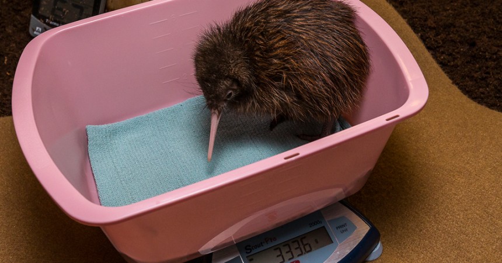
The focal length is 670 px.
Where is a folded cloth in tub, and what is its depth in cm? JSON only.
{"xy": [180, 149], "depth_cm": 58.2}
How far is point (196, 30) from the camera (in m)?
0.583
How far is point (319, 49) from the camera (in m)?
0.507
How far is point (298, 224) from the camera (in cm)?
51.9
